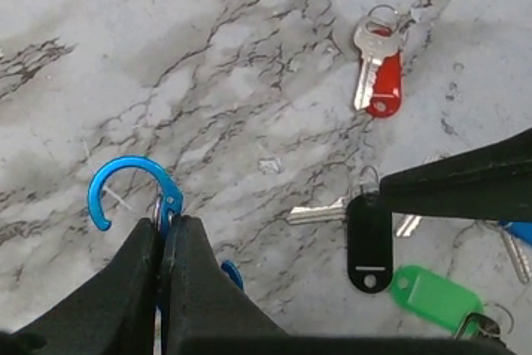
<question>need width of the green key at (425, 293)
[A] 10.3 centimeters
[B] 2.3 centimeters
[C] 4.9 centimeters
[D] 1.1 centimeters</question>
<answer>[B] 2.3 centimeters</answer>
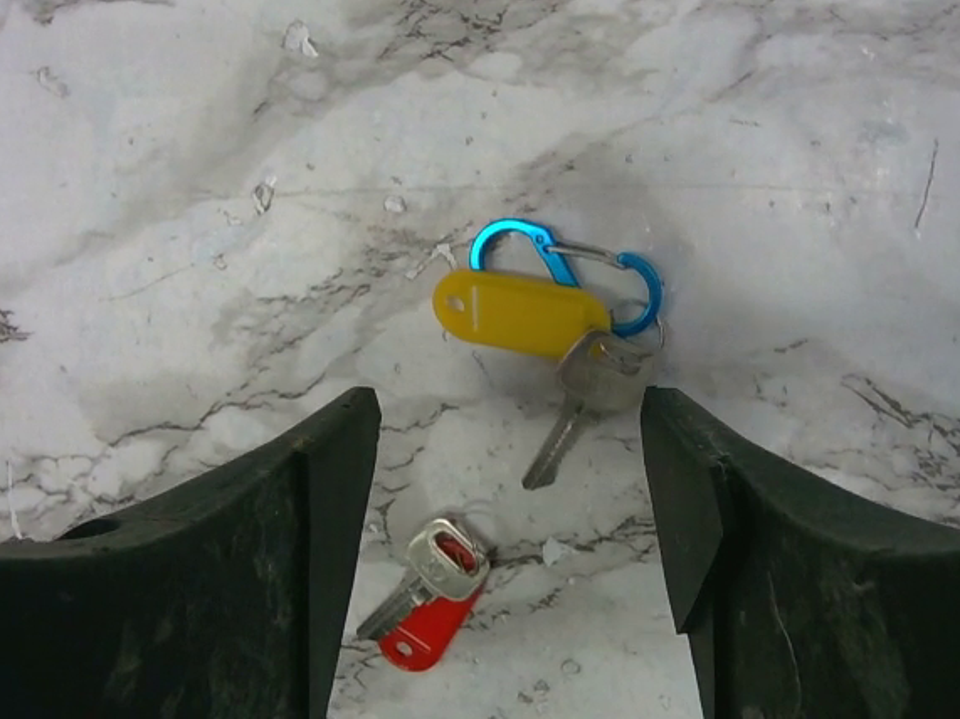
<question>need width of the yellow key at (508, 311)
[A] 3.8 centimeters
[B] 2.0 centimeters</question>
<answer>[B] 2.0 centimeters</answer>
